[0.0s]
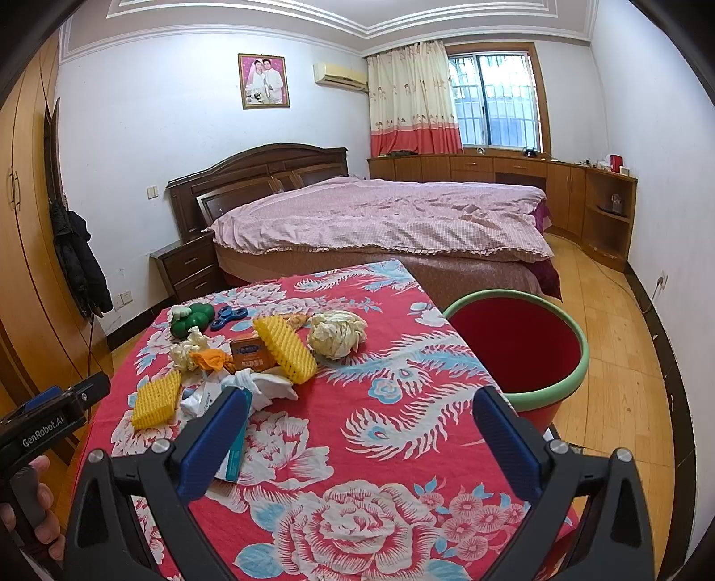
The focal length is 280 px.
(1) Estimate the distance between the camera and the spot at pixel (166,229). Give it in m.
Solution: 1.654
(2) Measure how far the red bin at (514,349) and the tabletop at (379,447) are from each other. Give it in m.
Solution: 0.368
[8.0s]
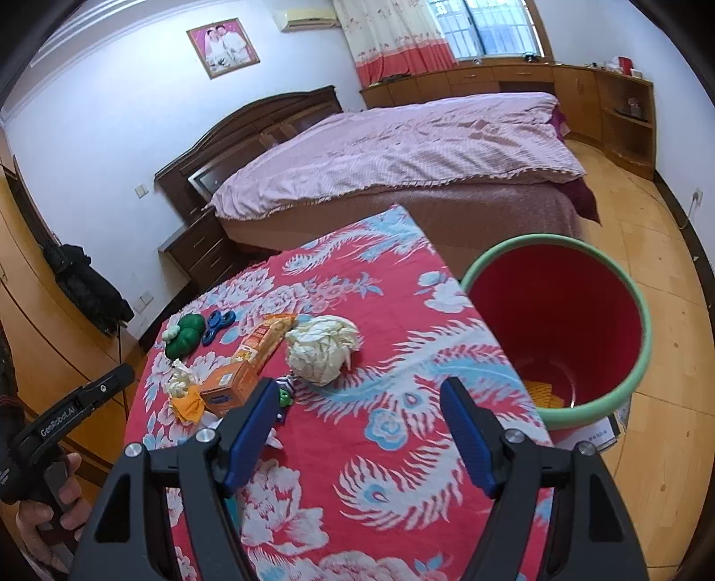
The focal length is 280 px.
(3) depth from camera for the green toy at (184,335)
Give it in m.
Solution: 0.376
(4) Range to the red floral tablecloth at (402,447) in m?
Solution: 0.185
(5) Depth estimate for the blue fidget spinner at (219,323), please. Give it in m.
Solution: 0.391
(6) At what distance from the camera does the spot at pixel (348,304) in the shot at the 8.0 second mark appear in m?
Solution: 0.319
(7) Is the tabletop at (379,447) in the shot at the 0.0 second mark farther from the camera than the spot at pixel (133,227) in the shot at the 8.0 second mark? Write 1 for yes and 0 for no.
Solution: 0
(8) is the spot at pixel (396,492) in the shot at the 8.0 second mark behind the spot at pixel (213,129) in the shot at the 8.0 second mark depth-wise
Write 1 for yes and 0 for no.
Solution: 0
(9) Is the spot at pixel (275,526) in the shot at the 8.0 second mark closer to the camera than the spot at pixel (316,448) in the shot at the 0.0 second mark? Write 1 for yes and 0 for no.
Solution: 1
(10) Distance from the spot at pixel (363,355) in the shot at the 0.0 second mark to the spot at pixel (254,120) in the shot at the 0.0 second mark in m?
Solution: 2.615
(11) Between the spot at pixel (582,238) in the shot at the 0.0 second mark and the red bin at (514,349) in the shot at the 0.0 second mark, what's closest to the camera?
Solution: red bin at (514,349) in the shot at the 0.0 second mark
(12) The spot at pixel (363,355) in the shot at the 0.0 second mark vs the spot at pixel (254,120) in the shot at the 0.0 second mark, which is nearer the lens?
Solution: spot at pixel (363,355) in the shot at the 0.0 second mark
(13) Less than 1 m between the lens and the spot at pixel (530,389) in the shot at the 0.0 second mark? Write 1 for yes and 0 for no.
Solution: 1
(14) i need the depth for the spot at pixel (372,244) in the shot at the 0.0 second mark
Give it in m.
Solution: 0.963
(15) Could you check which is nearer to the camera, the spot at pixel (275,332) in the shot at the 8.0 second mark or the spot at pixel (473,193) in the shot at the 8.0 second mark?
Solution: spot at pixel (275,332) in the shot at the 8.0 second mark
